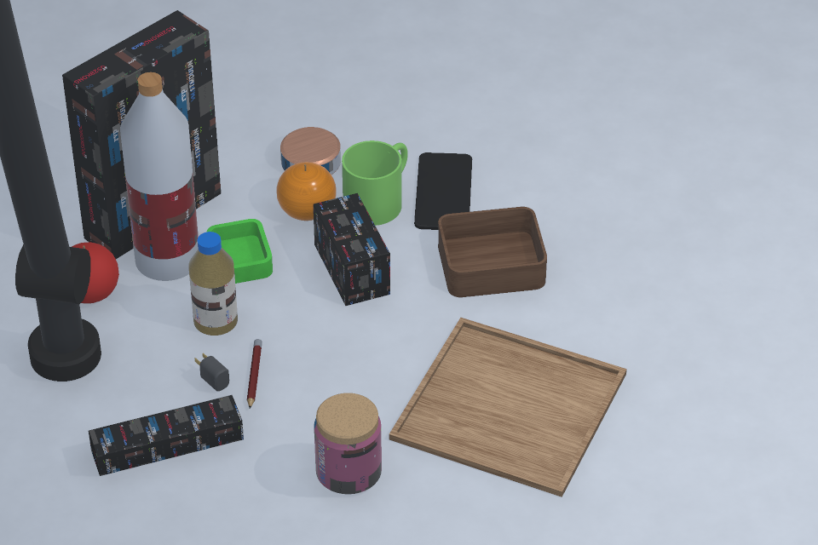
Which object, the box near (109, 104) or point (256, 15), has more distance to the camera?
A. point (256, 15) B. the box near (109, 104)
A

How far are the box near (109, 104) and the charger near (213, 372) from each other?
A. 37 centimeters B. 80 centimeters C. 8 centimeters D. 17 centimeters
A

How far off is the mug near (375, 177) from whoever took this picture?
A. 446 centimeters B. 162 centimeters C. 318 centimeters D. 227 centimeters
C

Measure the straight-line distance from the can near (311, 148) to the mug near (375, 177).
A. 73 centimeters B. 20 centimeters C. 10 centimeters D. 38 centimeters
C

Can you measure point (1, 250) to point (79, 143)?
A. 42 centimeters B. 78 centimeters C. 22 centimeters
C

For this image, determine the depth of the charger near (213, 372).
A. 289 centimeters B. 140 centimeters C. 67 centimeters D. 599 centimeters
A

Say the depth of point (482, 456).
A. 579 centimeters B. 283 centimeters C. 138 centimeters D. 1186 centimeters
B

